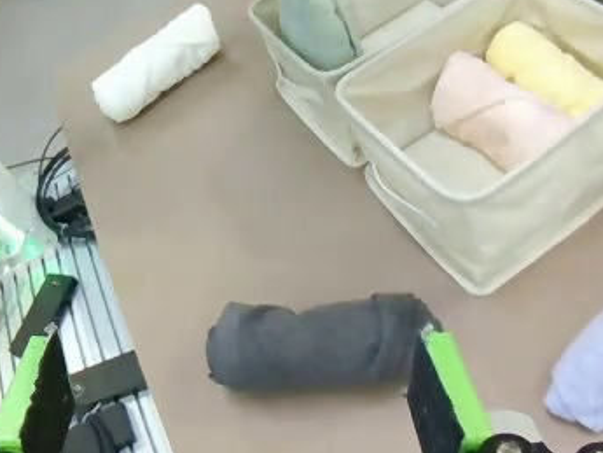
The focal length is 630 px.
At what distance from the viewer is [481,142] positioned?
66.9 centimetres

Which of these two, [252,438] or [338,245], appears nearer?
[252,438]

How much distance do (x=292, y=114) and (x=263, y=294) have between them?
0.27 meters

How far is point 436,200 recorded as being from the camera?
53.3cm

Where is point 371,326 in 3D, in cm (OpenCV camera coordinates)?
(6.0, 8.4, 53.0)

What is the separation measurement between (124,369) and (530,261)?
0.54m

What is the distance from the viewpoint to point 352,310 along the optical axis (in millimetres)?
545

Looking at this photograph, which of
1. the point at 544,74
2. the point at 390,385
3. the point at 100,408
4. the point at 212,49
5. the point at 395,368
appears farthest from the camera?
the point at 212,49

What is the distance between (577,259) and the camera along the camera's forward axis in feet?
1.93

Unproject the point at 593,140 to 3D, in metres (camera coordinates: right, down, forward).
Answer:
(0.265, -0.072, 0.529)

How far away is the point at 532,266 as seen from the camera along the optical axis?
60.0cm

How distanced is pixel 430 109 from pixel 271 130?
0.22 m

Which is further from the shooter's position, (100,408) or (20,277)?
(20,277)

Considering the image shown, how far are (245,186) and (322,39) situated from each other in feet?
0.71

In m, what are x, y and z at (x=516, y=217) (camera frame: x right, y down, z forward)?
(0.188, -0.005, 0.534)

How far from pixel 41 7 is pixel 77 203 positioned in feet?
10.01

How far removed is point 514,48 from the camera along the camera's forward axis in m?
0.67

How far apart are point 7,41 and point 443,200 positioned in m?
3.59

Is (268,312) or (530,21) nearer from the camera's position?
(268,312)

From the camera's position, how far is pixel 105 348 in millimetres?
877

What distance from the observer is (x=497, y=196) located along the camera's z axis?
0.50m

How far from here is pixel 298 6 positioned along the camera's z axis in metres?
0.63

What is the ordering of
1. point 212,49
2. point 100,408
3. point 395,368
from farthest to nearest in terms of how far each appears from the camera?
point 212,49, point 100,408, point 395,368
